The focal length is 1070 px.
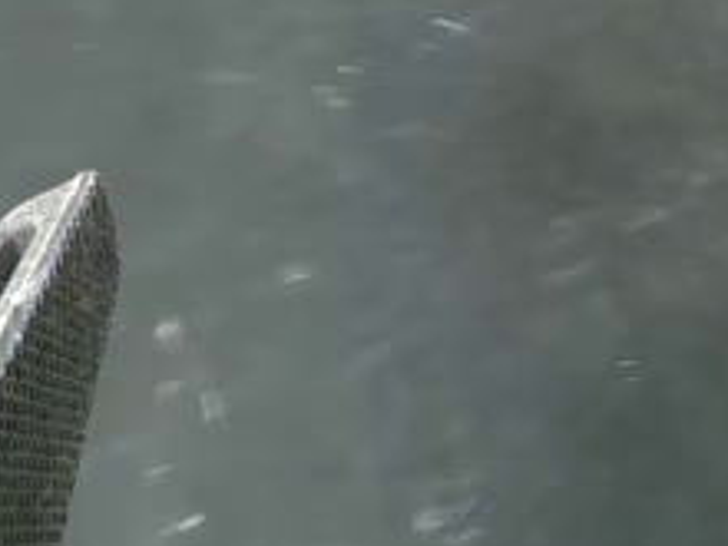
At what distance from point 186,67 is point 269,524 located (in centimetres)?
13.8

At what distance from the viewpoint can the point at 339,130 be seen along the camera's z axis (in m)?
0.32

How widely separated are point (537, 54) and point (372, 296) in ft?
0.29

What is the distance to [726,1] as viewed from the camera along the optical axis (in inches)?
12.63

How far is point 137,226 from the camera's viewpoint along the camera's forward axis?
31.8 centimetres

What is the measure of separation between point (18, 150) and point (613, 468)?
0.20m

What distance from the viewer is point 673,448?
298mm

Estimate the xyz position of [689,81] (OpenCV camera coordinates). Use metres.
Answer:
(0.099, -0.058, 0.317)

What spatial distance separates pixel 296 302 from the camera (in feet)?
1.02

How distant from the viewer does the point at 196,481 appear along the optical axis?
0.30 meters

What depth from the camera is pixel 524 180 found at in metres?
0.31

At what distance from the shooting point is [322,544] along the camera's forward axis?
0.980ft

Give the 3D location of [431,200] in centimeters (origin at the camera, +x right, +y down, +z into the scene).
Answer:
(2.1, -2.2, 31.4)

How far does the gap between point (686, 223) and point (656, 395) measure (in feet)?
0.17

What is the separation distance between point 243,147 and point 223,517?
0.11m

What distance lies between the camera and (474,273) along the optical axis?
0.31 metres

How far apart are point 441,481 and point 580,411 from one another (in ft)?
0.14

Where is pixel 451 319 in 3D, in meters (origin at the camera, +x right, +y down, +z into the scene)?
(0.026, 0.013, 0.307)
